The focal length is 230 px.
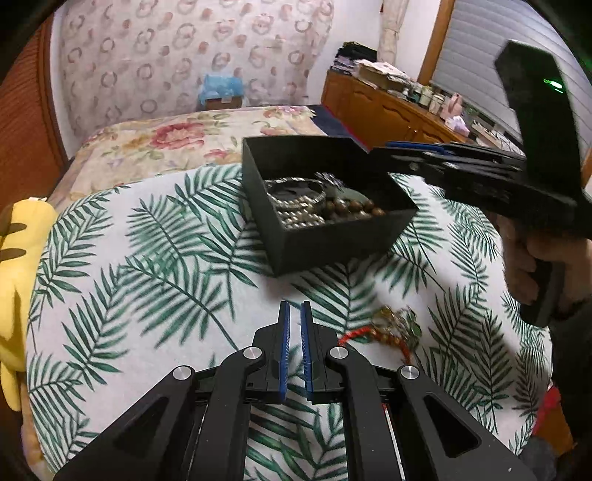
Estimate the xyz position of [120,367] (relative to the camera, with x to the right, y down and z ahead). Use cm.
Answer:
(-12.5, 8.3, 11.0)

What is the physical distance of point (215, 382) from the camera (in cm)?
6.1

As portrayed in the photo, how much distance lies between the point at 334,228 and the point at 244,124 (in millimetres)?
1061

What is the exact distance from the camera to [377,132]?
1435 mm

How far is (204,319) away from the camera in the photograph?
14.8 cm

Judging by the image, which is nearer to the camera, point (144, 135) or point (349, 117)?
point (144, 135)

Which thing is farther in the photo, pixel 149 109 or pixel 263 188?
pixel 149 109

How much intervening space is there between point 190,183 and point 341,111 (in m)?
1.962

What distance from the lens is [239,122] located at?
3.240ft

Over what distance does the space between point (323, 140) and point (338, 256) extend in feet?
0.434

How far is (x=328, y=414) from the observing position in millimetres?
122

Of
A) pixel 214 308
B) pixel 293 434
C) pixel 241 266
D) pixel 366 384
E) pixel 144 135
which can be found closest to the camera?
pixel 366 384

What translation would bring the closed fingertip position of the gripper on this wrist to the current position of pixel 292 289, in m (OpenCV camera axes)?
(-0.002, -0.005, 0.045)

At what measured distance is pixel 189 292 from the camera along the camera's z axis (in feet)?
0.518

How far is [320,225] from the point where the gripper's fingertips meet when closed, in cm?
5.5

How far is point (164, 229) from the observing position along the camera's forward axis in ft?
0.613

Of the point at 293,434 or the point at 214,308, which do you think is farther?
the point at 214,308

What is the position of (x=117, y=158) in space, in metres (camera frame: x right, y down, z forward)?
(-0.740, -0.388, 0.673)

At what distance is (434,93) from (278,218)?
193.1cm

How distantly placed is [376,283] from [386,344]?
0.056 meters

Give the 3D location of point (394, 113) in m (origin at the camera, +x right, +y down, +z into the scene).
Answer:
(0.683, -0.950, 1.241)

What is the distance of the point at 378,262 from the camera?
20.6 cm

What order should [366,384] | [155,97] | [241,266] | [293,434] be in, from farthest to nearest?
[155,97] → [241,266] → [293,434] → [366,384]

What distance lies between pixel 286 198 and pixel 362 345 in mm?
159

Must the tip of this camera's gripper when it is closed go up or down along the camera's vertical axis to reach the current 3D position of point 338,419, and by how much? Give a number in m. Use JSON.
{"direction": "down", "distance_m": 0.078}

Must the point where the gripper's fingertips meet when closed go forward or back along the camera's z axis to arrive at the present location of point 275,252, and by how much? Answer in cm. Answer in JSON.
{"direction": "forward", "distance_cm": 3.2}

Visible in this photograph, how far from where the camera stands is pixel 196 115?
98.2cm
